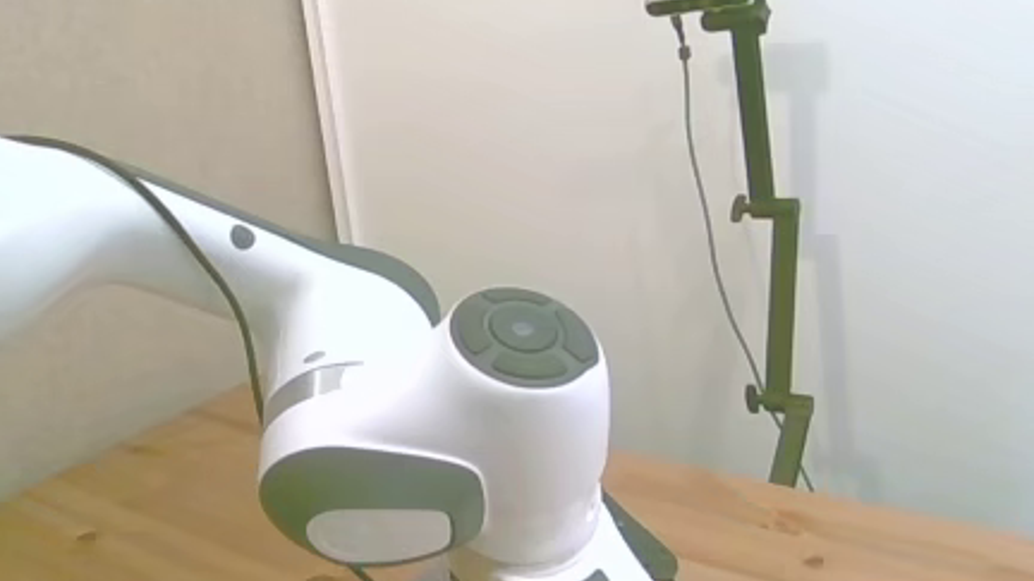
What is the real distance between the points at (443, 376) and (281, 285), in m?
0.129
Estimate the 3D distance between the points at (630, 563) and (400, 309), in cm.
18.3
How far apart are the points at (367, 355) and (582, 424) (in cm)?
11.2
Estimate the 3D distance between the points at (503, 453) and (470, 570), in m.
0.113
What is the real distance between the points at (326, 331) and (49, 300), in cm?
13.8
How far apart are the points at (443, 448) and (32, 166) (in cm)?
22.1
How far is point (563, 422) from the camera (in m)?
0.427
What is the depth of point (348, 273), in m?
0.519
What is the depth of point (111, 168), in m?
0.461
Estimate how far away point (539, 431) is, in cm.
42.7
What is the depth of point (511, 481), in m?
0.447
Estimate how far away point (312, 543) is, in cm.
45.6
